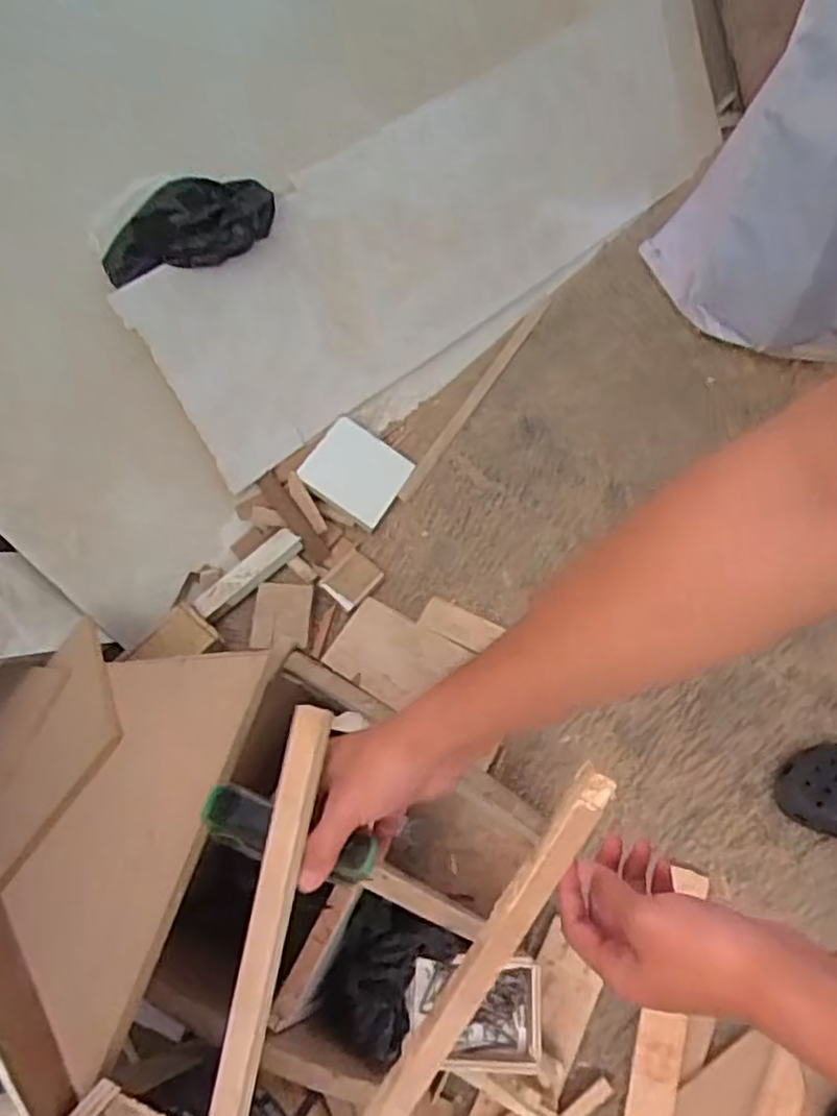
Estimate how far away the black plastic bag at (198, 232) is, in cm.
84.8
